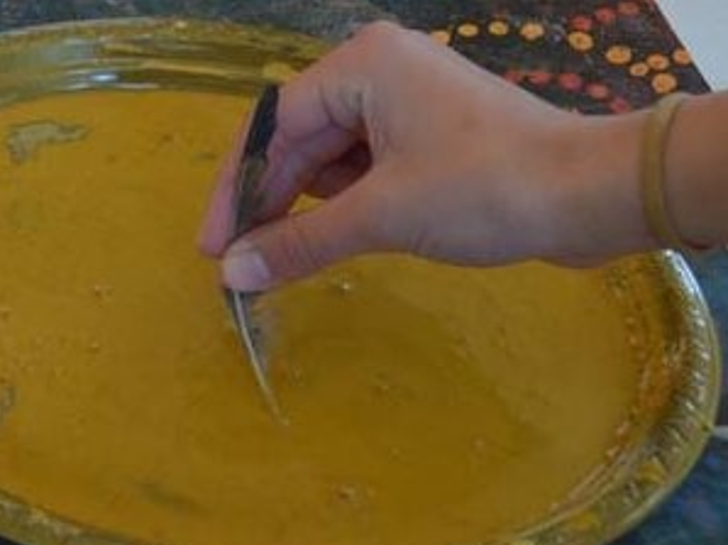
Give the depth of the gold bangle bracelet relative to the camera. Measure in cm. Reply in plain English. Relative to the camera, the gold bangle bracelet sits at a depth of 106.3 cm.
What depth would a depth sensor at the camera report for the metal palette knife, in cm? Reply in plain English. Measured from the camera, the metal palette knife is 118.8 cm away.
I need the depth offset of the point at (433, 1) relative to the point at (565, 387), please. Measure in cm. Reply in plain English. The depth offset of the point at (433, 1) relative to the point at (565, 387) is 19.2 cm.
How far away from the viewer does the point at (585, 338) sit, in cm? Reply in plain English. The z-distance from the camera to the point at (585, 338) is 119.4 cm.
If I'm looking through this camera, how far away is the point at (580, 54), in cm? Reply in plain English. The distance between the lens and the point at (580, 54) is 134.5 cm.
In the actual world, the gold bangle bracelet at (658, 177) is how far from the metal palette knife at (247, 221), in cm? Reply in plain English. The metal palette knife at (247, 221) lies at a distance from the gold bangle bracelet at (658, 177) of about 18.7 cm.
